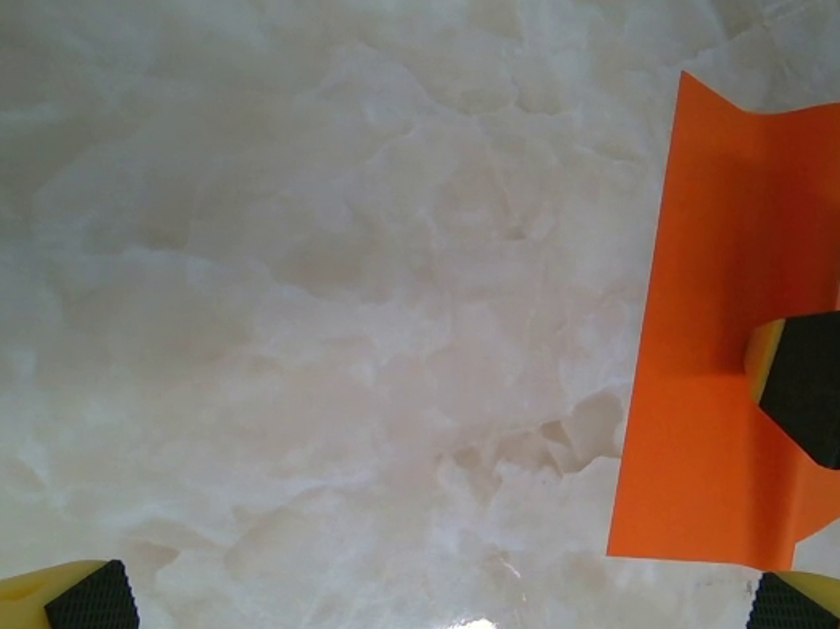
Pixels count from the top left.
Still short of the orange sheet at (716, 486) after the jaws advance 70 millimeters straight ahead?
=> yes
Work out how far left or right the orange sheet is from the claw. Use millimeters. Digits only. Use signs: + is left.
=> -119
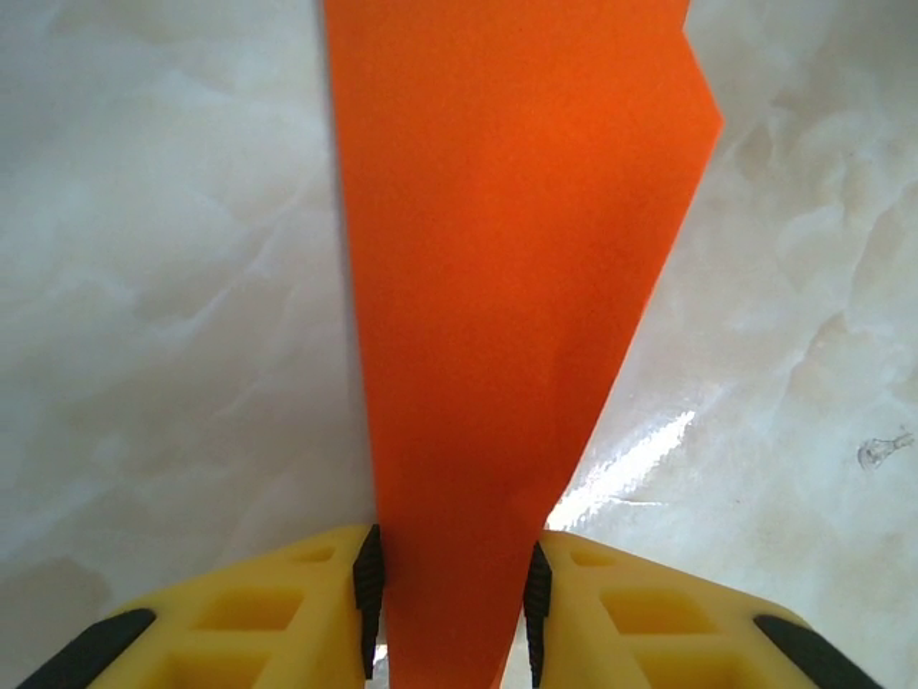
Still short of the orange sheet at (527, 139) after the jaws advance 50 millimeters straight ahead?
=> no
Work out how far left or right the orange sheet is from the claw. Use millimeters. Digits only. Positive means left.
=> -12
